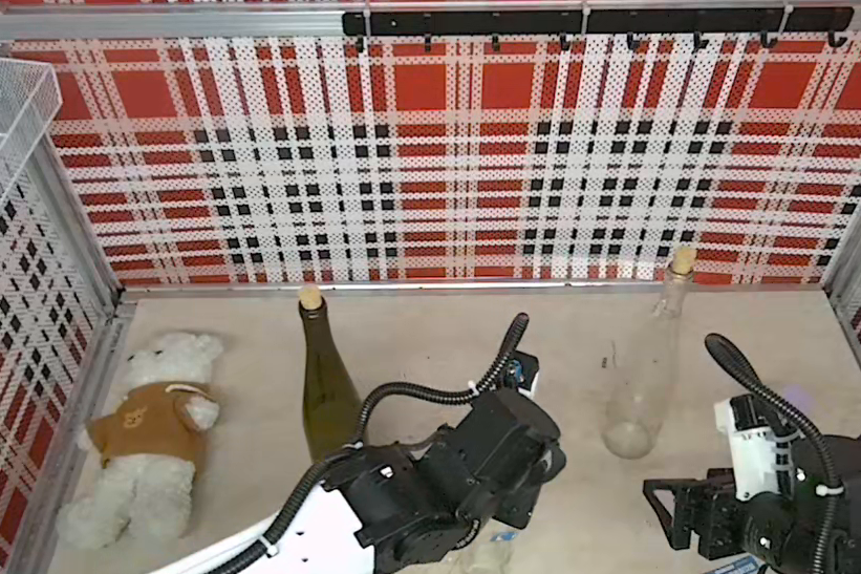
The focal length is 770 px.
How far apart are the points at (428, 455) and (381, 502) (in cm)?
6.7
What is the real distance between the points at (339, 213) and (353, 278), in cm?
14.0
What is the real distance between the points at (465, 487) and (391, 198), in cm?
71.0
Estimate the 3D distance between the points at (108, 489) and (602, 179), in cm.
80.3
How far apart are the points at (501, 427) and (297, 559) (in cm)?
16.3
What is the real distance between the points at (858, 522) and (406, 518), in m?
0.332
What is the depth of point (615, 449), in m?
1.044
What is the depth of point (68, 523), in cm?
92.2
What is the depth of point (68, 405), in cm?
116.0
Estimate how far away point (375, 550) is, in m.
0.494
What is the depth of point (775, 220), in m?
1.190
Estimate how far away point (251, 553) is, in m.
0.467
